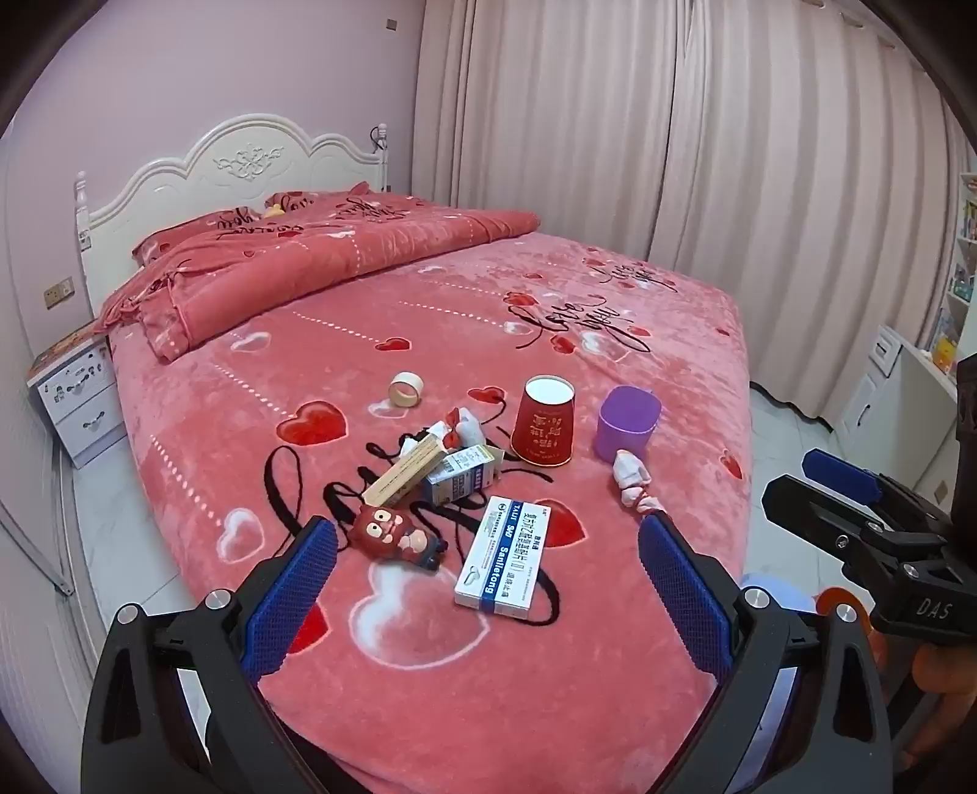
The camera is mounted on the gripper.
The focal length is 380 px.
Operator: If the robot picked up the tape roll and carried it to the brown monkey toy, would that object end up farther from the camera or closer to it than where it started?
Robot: closer
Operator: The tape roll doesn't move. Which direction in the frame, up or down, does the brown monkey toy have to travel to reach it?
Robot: up
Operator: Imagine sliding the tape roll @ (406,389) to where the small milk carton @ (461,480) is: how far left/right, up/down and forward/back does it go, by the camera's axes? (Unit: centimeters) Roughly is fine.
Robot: right: 8; down: 9; back: 12
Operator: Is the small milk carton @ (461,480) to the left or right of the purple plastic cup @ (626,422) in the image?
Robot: left
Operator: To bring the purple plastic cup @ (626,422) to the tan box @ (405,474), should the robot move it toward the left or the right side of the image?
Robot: left
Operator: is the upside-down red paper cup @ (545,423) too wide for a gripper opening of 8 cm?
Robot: No.
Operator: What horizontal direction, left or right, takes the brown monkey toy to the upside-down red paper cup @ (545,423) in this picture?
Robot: right
